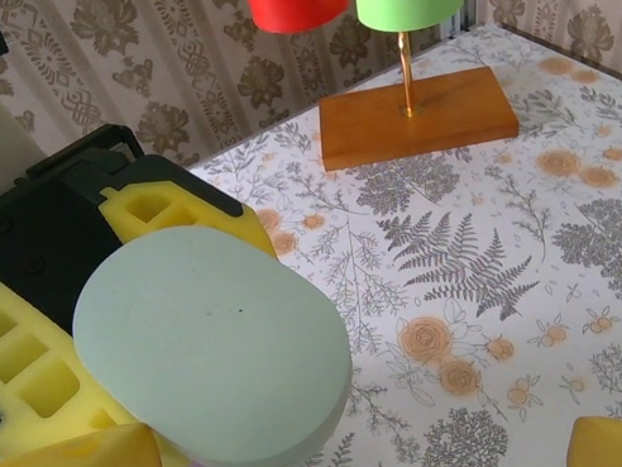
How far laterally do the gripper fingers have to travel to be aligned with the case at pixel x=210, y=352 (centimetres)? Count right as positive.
-2.9

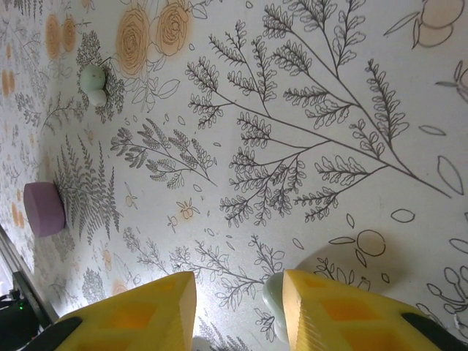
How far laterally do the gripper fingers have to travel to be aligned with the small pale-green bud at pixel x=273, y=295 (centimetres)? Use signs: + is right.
+1.4

